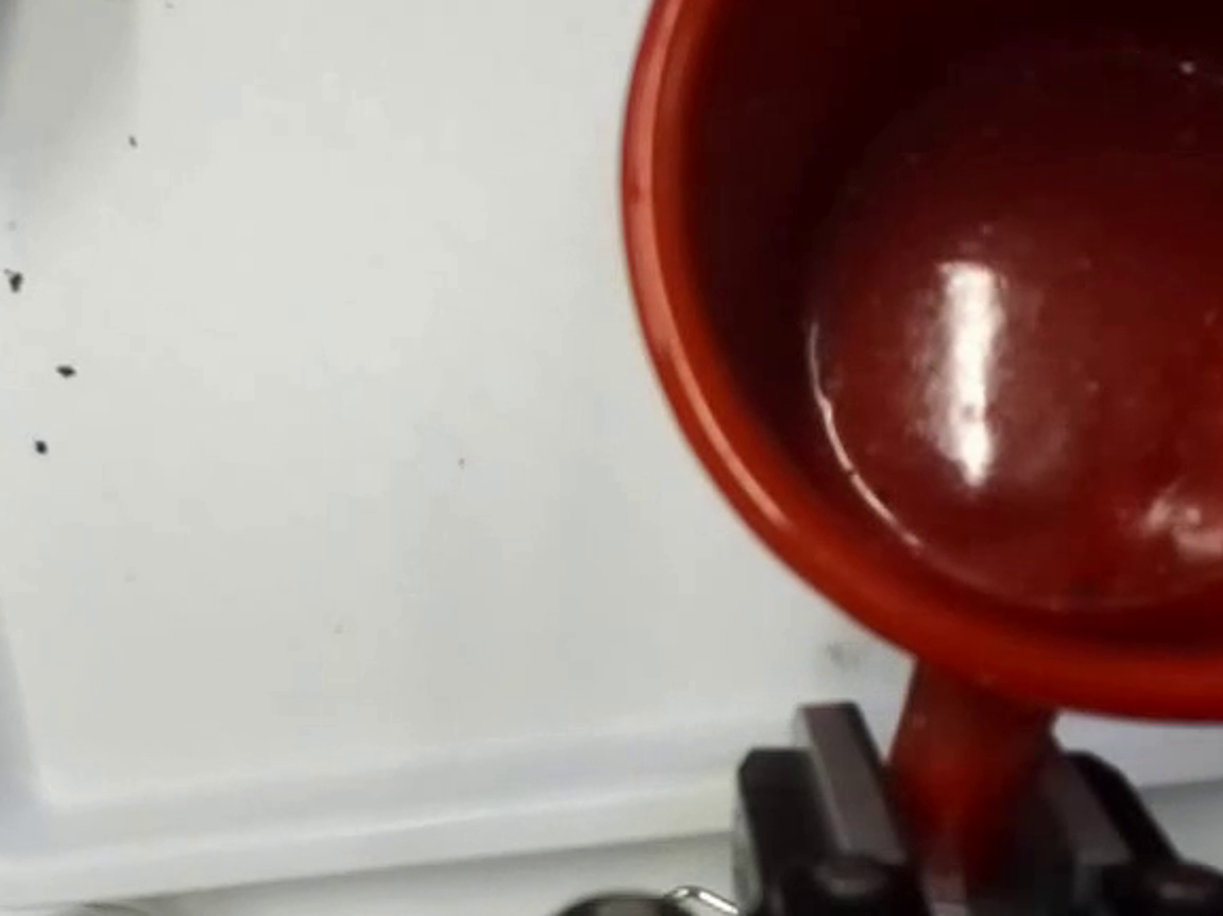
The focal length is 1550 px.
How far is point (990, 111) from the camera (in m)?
0.170
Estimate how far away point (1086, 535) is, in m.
0.172
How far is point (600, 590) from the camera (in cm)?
32.5
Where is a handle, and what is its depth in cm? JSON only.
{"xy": [965, 758], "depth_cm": 15.2}
